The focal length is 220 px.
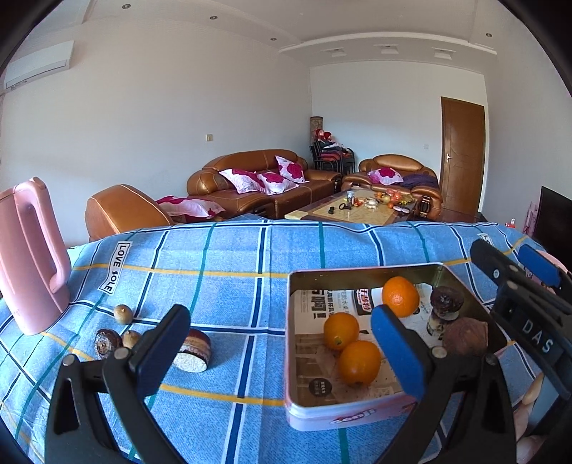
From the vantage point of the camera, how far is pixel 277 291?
26.0 centimetres

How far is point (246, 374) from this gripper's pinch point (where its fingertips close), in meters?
0.091

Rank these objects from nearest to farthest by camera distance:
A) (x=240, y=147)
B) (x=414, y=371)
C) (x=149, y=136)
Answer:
(x=414, y=371), (x=149, y=136), (x=240, y=147)

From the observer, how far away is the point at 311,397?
14.1cm

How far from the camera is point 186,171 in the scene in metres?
2.272

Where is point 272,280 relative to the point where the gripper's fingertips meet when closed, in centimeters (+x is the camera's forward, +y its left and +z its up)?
(13.7, 0.8, -0.9)

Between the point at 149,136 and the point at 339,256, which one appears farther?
the point at 149,136

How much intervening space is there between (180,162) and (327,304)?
2470 mm

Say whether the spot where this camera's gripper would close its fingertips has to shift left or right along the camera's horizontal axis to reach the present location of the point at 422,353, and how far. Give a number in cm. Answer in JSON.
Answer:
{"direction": "right", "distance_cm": 5.4}

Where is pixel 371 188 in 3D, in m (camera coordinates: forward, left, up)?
(2.807, -1.288, 0.783)

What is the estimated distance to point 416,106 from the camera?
276.7 cm

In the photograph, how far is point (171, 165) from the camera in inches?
82.43

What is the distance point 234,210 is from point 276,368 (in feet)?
5.687

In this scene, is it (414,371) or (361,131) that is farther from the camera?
(361,131)

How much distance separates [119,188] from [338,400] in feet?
4.328

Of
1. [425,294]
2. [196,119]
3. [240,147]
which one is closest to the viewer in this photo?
[425,294]

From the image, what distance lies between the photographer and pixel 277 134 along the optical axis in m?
3.304

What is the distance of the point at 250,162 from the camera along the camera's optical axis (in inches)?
104.46

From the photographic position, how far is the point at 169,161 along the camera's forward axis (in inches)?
81.06

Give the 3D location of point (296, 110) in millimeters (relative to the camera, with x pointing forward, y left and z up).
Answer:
(3545, -317, 2516)

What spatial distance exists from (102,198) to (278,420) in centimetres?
126.6

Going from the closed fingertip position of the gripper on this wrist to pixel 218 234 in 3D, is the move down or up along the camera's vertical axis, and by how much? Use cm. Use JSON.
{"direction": "up", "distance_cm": 4.8}

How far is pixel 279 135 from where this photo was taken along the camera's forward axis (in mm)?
3353

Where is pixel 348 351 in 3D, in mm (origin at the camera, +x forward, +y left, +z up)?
(150, -54, -84)

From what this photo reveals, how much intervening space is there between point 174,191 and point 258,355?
2438 millimetres

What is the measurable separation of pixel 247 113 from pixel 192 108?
3.026 ft

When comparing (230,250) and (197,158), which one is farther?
(197,158)
